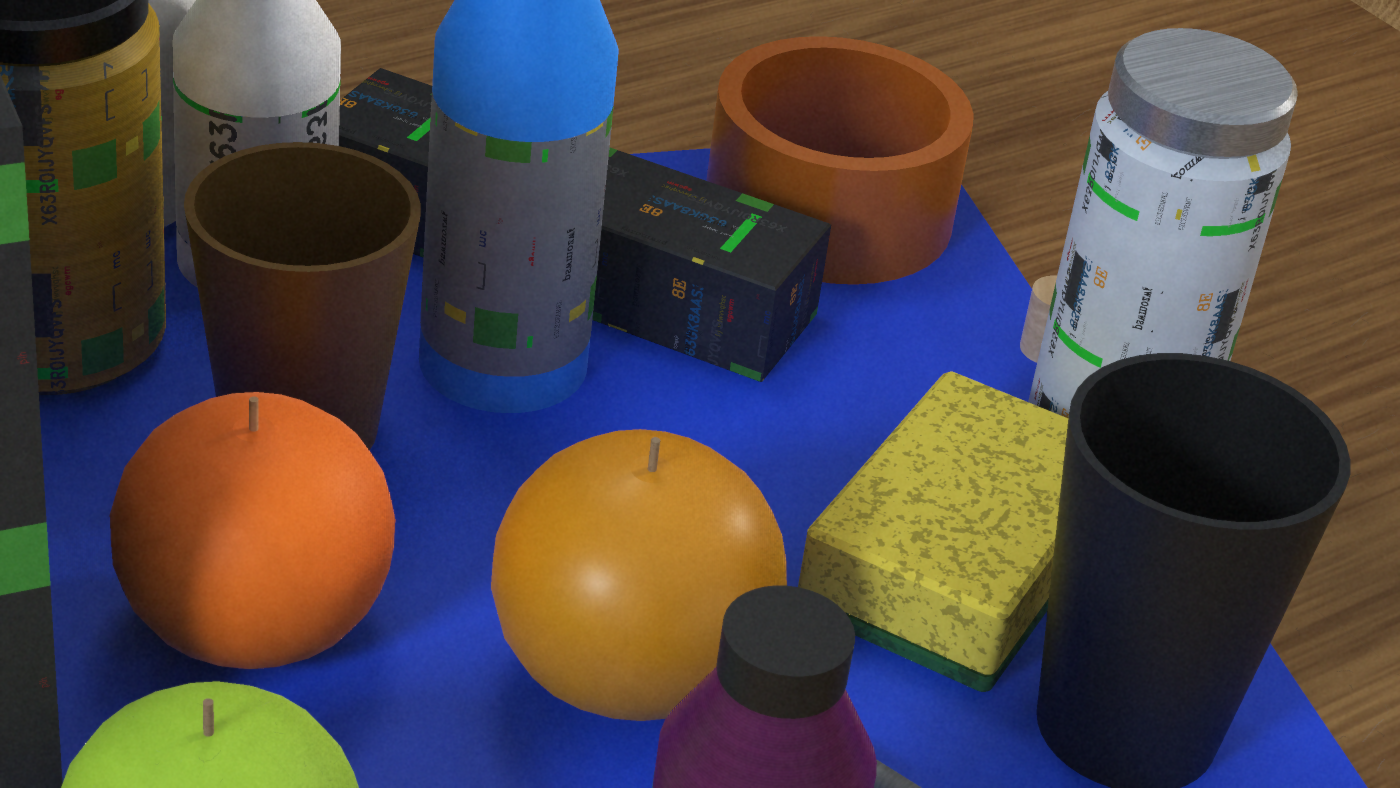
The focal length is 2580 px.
Question: What depth does the camera see the cup near (296, 308) at?
Answer: 29.6 inches.

Question: What depth does the camera see the spot at (39, 597) at?
Answer: 24.8 inches.

Question: What depth does the camera see the sponge near (947, 532) at?
Answer: 30.1 inches.

